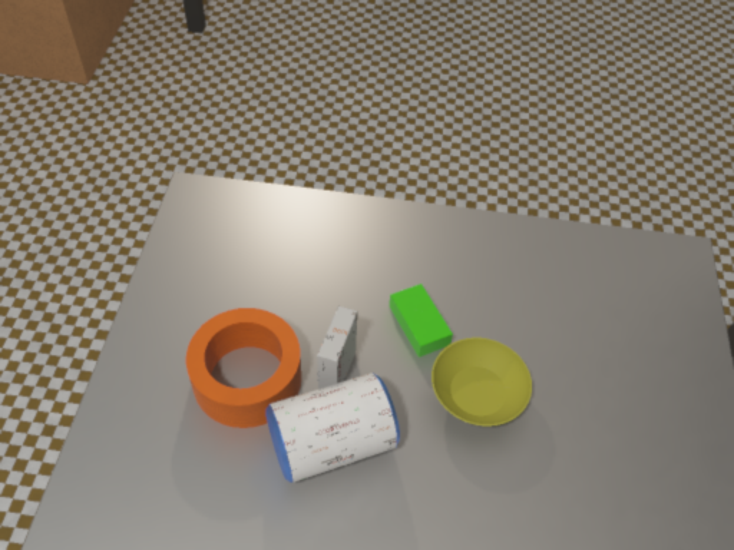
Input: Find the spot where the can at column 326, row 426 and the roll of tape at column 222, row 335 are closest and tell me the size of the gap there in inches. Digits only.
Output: 0.2
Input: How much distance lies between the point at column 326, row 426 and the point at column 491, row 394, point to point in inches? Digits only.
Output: 7.5
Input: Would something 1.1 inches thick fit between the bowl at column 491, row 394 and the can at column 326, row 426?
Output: yes
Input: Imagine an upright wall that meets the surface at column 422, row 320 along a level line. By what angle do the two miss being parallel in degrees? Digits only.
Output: 90
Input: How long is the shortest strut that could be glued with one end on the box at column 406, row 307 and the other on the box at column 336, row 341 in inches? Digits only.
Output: 2.3
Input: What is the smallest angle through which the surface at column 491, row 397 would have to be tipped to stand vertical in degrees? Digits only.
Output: 90
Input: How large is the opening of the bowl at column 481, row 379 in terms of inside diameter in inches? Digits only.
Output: 3.8
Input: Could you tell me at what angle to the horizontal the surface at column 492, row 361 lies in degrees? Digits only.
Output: 42
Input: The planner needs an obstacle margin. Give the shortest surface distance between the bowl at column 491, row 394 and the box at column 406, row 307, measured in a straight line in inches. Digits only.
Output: 0.6
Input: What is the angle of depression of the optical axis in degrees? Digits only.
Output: 53
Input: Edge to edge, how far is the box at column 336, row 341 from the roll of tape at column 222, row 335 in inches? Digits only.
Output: 0.8
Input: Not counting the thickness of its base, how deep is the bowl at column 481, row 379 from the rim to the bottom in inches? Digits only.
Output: 0.9
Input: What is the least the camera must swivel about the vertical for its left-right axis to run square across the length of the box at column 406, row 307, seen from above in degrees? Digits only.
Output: 28
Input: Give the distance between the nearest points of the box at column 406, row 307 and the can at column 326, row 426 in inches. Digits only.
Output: 2.7
